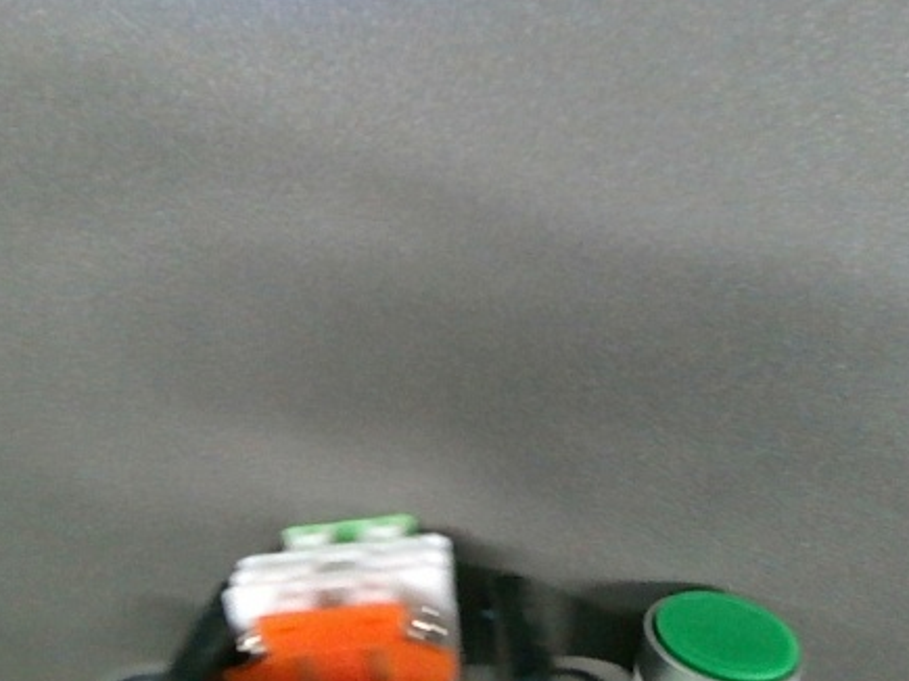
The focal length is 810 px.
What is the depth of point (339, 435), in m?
0.15
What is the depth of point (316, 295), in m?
0.14
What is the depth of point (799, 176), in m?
0.13
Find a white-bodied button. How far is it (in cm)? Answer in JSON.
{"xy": [341, 669], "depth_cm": 12.5}
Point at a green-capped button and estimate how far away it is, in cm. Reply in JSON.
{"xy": [719, 650], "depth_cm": 13.7}
